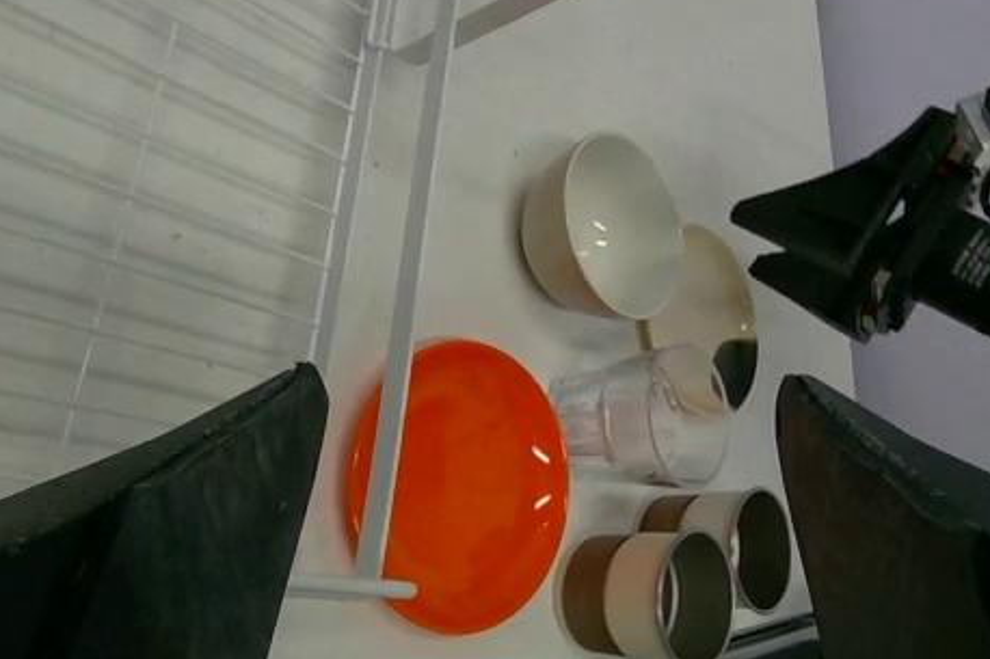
If you covered the right half of this photo with your hand, would most of the cream brown-banded cup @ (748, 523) still be visible?
[a] yes
[b] no
[b] no
If the cream brown-banded cup were moved to the opposite side of the gripper, would it then be to the right of the gripper from the camera's view?
[a] no
[b] yes
[a] no
